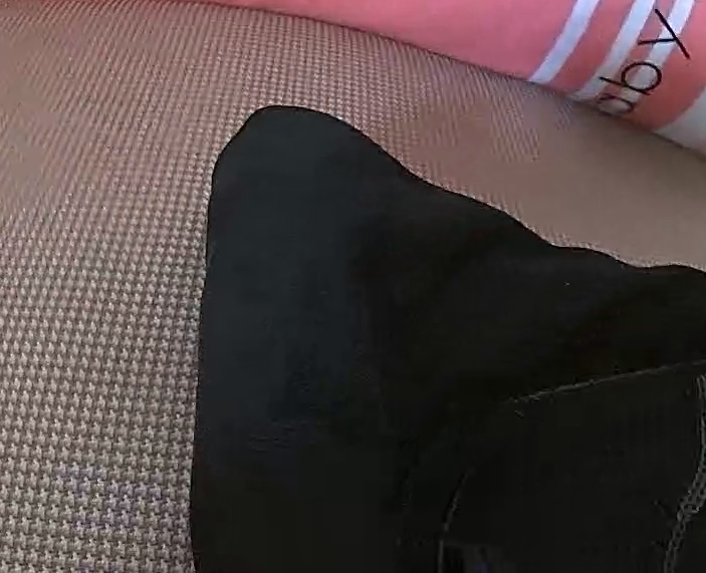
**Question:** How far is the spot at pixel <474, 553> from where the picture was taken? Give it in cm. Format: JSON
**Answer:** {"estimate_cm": 10.1}

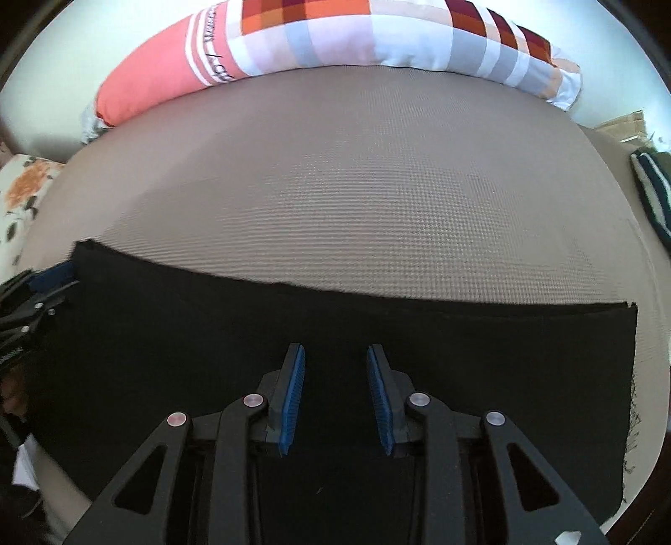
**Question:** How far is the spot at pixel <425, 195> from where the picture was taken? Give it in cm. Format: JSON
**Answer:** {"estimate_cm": 17.0}

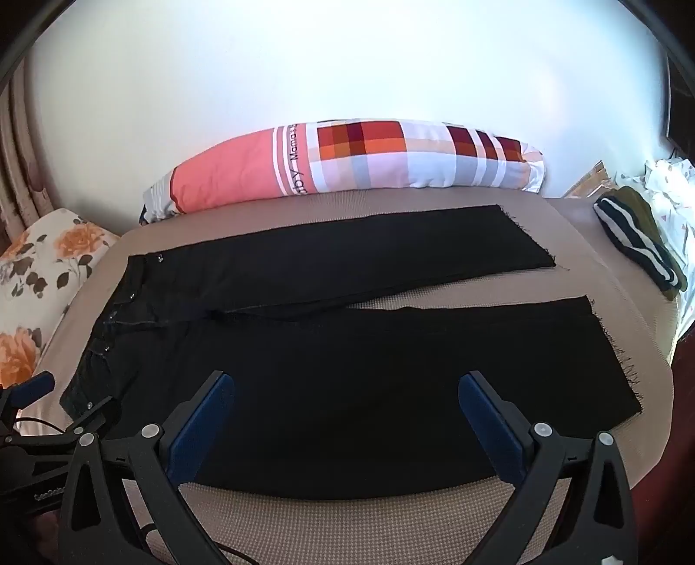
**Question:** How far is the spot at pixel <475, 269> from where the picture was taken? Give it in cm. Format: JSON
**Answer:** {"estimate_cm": 32.8}

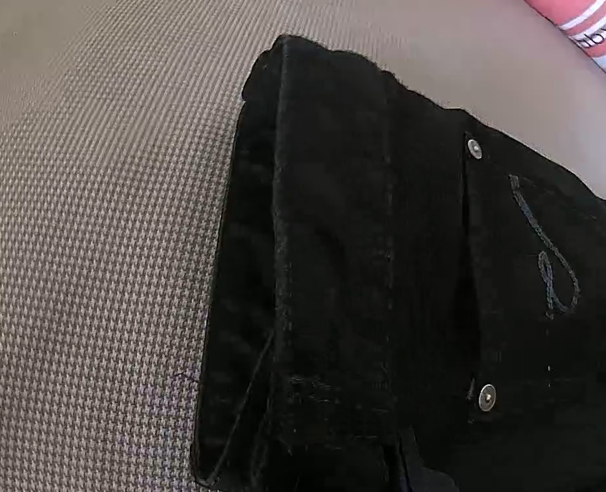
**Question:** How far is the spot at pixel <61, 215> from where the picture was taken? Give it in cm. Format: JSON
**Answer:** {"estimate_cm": 12.3}

